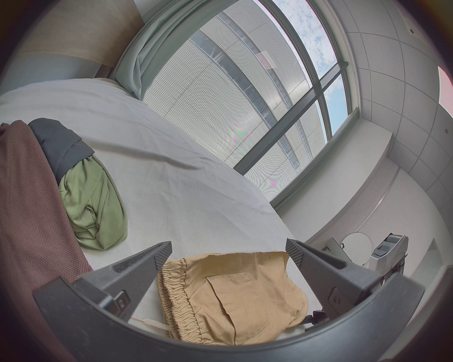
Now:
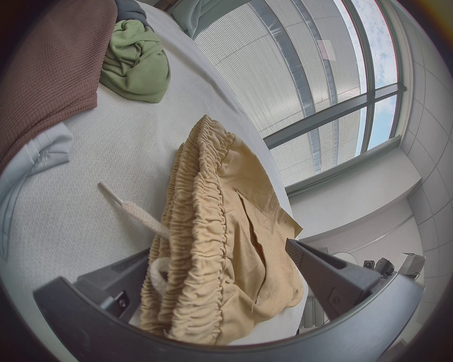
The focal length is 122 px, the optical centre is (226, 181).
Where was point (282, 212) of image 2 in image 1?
[262, 254]
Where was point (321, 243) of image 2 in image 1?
[325, 236]
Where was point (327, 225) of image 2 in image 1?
[323, 218]
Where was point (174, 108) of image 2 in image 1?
[140, 231]
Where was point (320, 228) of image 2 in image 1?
[318, 225]
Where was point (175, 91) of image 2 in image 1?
[134, 208]
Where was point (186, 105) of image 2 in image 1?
[148, 216]
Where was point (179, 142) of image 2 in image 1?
hidden
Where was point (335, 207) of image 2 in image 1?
[324, 200]
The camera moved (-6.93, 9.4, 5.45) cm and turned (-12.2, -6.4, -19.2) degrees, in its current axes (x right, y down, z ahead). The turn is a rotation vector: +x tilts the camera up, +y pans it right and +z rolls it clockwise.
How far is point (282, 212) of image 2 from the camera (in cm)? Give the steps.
In image 1: (262, 254)
Lens distortion: too large to triangulate
Estimated depth ≈ 28.8 cm
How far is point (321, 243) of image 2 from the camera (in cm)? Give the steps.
In image 1: (325, 236)
Lens distortion: too large to triangulate
Estimated depth ≈ 168.7 cm
